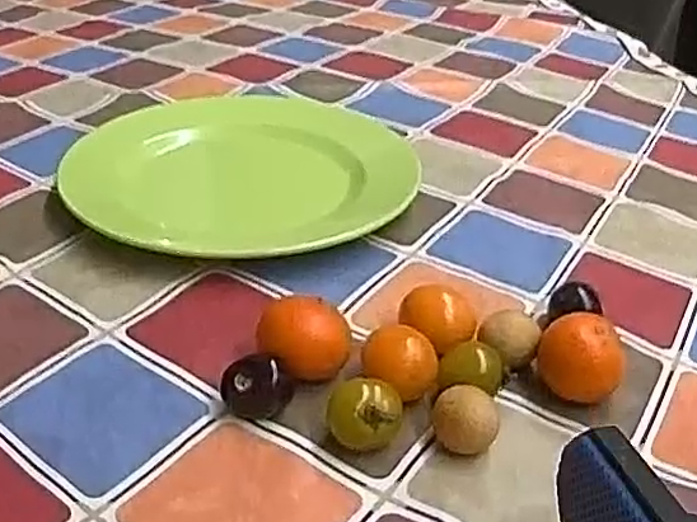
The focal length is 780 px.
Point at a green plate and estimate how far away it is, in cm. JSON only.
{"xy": [256, 175], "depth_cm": 49.9}
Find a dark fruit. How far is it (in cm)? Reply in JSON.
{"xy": [256, 388], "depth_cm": 30.2}
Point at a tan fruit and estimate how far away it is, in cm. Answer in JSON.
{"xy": [468, 415], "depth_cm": 28.1}
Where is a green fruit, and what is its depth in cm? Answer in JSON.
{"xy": [361, 410], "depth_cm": 28.5}
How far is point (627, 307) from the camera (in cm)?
36.8
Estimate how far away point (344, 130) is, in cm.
53.2
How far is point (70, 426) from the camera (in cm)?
30.8
